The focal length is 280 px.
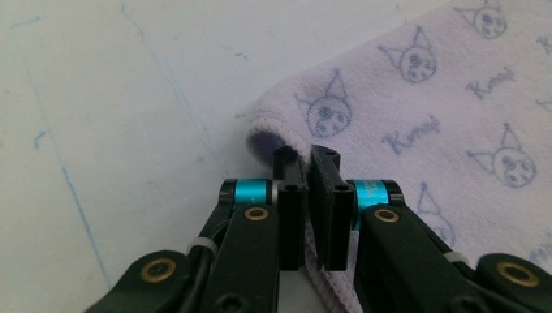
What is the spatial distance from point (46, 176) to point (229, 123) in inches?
2.96

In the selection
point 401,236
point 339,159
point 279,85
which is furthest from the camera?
point 279,85

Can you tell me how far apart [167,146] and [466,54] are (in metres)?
0.155

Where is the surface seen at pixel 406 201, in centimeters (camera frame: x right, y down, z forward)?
(5.3, 1.8, 11.4)

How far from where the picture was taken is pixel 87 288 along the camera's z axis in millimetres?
96

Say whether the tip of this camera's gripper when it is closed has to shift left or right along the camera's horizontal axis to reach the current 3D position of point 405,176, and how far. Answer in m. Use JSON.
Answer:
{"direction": "right", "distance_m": 0.044}

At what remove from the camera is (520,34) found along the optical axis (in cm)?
15.0

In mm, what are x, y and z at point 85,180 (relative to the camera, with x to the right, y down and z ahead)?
(-75, 9, 111)

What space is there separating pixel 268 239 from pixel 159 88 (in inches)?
3.94

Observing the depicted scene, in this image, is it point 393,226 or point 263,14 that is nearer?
point 393,226

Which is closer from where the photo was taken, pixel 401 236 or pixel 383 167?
pixel 401 236

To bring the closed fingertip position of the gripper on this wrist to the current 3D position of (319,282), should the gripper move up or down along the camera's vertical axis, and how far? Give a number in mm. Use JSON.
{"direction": "down", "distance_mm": 33}

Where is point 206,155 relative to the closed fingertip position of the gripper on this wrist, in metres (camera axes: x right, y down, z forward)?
(-0.039, -0.008, 0.005)

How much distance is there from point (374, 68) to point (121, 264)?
13.4cm

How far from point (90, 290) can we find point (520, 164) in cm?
18.1

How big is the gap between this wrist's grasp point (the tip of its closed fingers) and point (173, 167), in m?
0.051

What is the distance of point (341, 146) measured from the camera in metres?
0.104

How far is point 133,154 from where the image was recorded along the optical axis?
0.383 ft

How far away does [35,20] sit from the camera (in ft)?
0.470

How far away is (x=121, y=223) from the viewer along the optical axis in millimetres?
105

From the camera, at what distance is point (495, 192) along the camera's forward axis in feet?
0.395

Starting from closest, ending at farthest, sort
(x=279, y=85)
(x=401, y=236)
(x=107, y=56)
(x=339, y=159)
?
1. (x=401, y=236)
2. (x=339, y=159)
3. (x=279, y=85)
4. (x=107, y=56)

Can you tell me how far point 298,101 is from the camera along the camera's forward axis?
108 millimetres

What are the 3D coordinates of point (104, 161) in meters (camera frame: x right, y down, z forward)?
(-0.070, 0.002, 0.115)

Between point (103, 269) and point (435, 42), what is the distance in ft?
0.587

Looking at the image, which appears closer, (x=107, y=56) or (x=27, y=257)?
(x=27, y=257)

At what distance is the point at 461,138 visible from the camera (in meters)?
0.130
